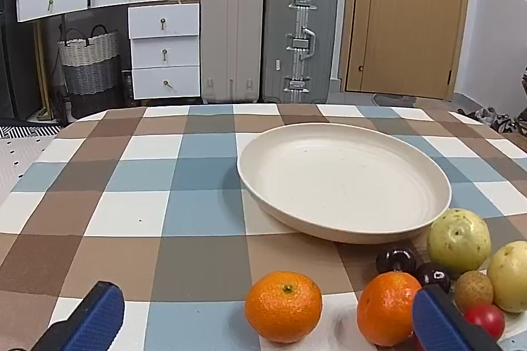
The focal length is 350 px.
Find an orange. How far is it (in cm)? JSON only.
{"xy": [284, 304], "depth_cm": 16.8}
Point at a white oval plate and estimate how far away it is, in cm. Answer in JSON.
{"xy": [350, 184], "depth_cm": 32.5}
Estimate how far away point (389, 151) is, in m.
0.367
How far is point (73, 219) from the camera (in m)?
0.263
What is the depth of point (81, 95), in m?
1.624
